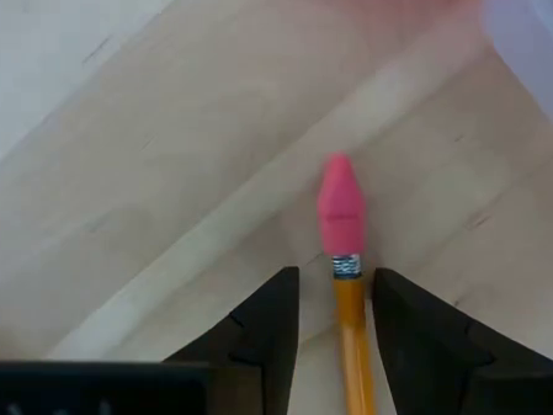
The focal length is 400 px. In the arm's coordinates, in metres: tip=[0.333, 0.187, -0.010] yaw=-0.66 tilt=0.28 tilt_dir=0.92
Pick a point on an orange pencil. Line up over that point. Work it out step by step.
Orange pencil: pixel (352, 351)
Going straight down, the gripper lands at: (337, 288)
Gap right in the image ≈ 0.003 m
Gap up in the image ≈ -0.014 m
Image right, in the arm's axes = (cos(yaw), sin(yaw)) = (cos(-0.66), sin(-0.66)) = (0.790, -0.613)
Image up, in the arm's axes = (-sin(yaw), cos(yaw)) = (0.613, 0.790)
Move = gap right * image right + gap up * image up = 0.003 * (0.790, -0.613) + (-0.014) * (0.613, 0.790) = (-0.006, -0.013) m
New position = tip + move = (0.333, 0.187) + (-0.006, -0.013) = (0.327, 0.174) m
Length of the move = sqrt((-0.006)^2 + (-0.013)^2) = 0.014 m
Lined up before moving (within 0.02 m)? 0.014 < 0.02, so yes
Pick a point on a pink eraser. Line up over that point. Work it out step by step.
Pink eraser: pixel (341, 200)
Going straight down, the gripper lands at: (337, 288)
Gap right in the image ≈ 0.000 m
Gap up in the image ≈ 0.025 m
Image right, in the arm's axes = (cos(yaw), sin(yaw)) = (cos(-0.66), sin(-0.66)) = (0.790, -0.613)
Image up, in the arm's axes = (-sin(yaw), cos(yaw)) = (0.613, 0.790)
Move = gap right * image right + gap up * image up = 0.000 * (0.790, -0.613) + 0.025 * (0.613, 0.790) = (0.015, 0.020) m
New position = tip + move = (0.333, 0.187) + (0.015, 0.020) = (0.348, 0.207) m
Length of the move = sqrt(0.015^2 + 0.020^2) = 0.025 m
Lined up before moving (within 0.02 m)? 0.025 >= 0.02, so no
